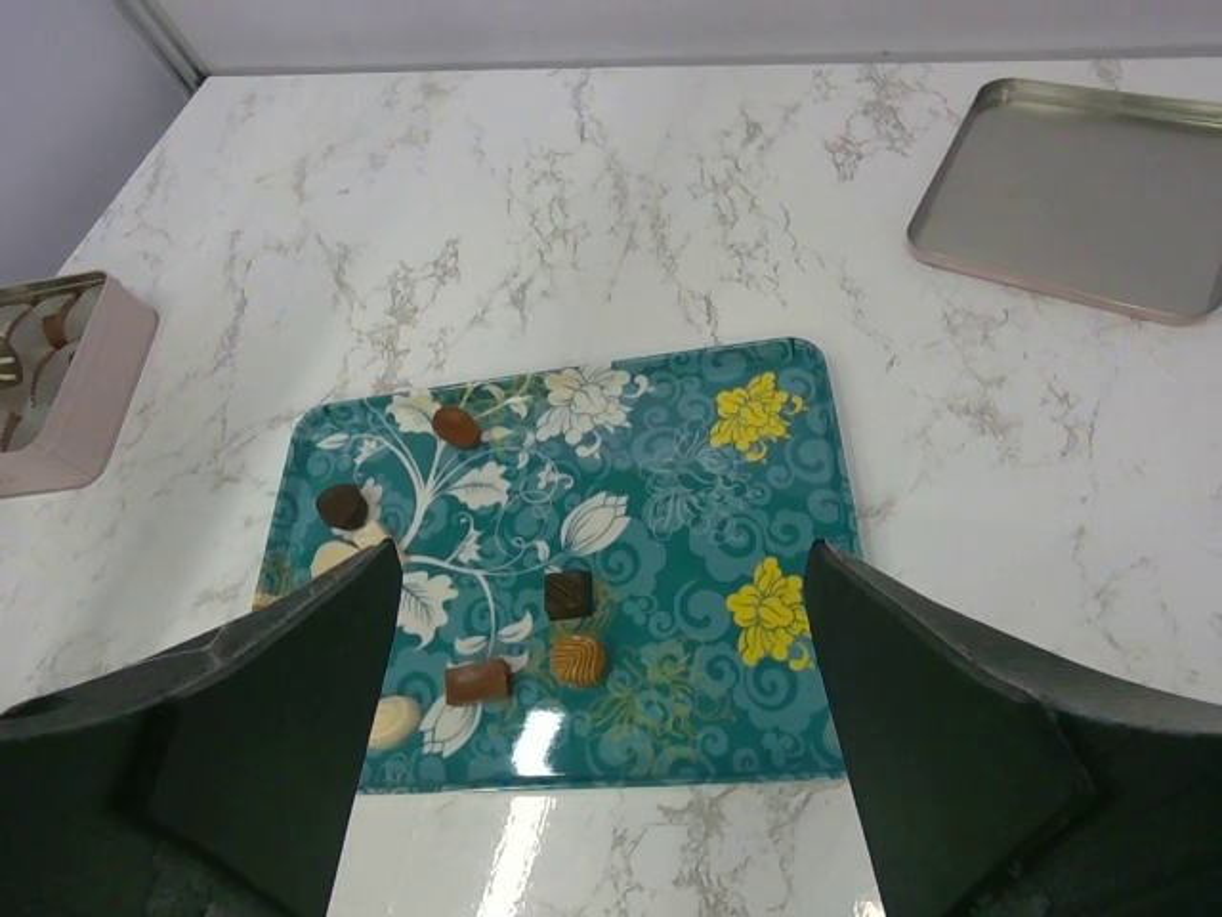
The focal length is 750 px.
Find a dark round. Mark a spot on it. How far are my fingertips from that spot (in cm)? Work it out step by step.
Where the fingertips would meet: pixel (597, 564), depth ≈ 14.9 cm
Dark round: pixel (340, 505), depth ≈ 49.0 cm
Ahead = object depth − fingertip depth = 49.0 − 14.9 = 34.1 cm
Right of the fingertips ≈ -17.4 cm
Down from the fingertips ≈ 0.9 cm
Total distance = √(ahead² + right² + down²) = √(34.1² + (-17.4)² + 0.9²) = 38.3 cm
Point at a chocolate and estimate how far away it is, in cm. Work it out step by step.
Location: (472, 682)
Opposite edges: (446, 687), (510, 676)
Size in the image = √((510 − 446)² + (687 − 676)²) = 65 px
True size ≈ 3.7 cm
Distance = focal length × true size ÷ size in the image = 750 × 3.7 ÷ 65 = 42.7 cm
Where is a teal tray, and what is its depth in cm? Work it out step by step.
Location: (680, 476)
Opposite edges: (551, 373), (565, 785)
Size in the image = √((565 − 551)² + (785 − 373)²) = 412 px
True size ≈ 26.4 cm
Distance = focal length × true size ÷ size in the image = 750 × 26.4 ÷ 412 = 48.1 cm
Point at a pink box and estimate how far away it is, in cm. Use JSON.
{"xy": [79, 333], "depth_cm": 64.1}
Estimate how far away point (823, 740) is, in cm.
37.5
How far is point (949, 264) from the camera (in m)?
0.494
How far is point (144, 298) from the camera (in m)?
0.684
